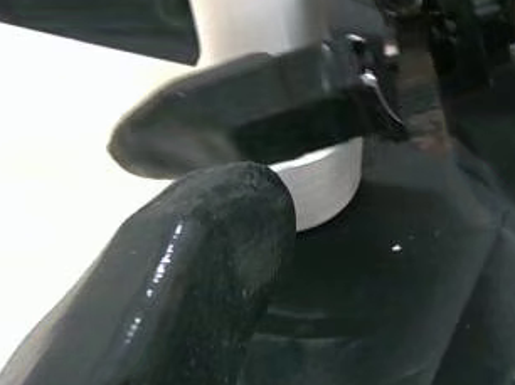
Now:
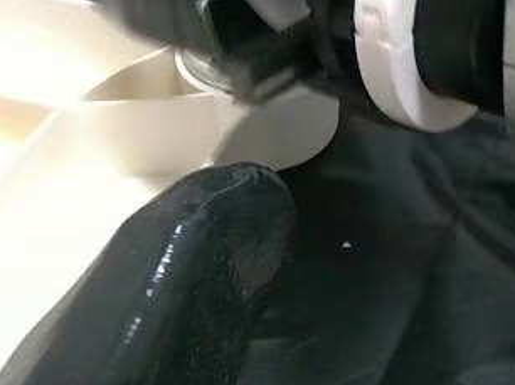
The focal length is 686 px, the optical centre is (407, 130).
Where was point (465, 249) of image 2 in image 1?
[512, 250]
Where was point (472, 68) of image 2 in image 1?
moved
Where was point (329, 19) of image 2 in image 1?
moved
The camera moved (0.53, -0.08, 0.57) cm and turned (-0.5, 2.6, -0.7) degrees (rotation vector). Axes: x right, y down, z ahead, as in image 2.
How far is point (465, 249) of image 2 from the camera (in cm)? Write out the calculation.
Match in image 1: (512, 250)
Lens distortion: small
Without the rotation = (512, 250) rotated by (0.5, -2.6, 0.7) degrees = (479, 244)
Shift in x = 479 - 465 = 14 px
Pixels from centre = 479 - 407 = 72 px
Depth = (focal length × move right - pixels from centre × move ahead) / shift = (686 × 0.53 - 72 × 0.57) / 14 = (363.58 - 41.04) / 14 = 322.54 / 14 = 23.0 cm
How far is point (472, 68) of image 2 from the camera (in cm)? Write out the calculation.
Match in image 1: it moved, so can't triangulate
Depth ≈ 13.6 cm
